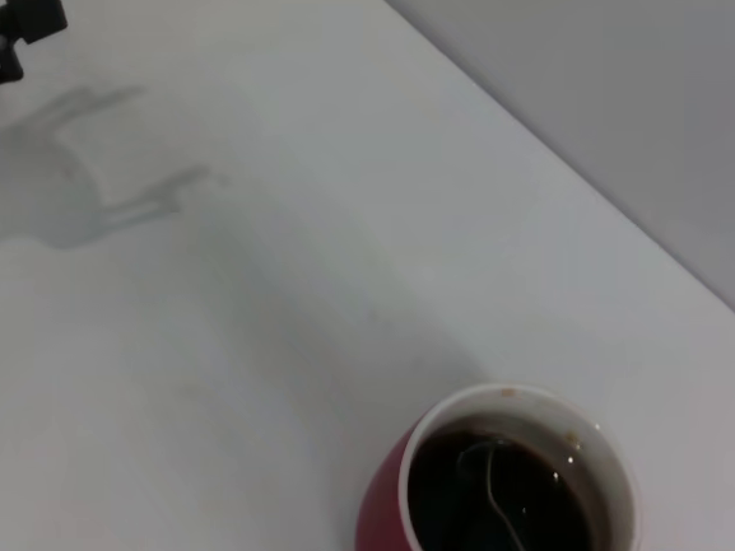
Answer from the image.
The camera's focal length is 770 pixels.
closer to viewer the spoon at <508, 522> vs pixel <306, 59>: the spoon at <508, 522>
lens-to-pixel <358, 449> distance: 33.7 cm
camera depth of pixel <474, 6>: 44.3 cm
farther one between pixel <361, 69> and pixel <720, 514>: pixel <361, 69>
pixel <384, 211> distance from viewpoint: 41.3 cm
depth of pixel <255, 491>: 32.2 cm
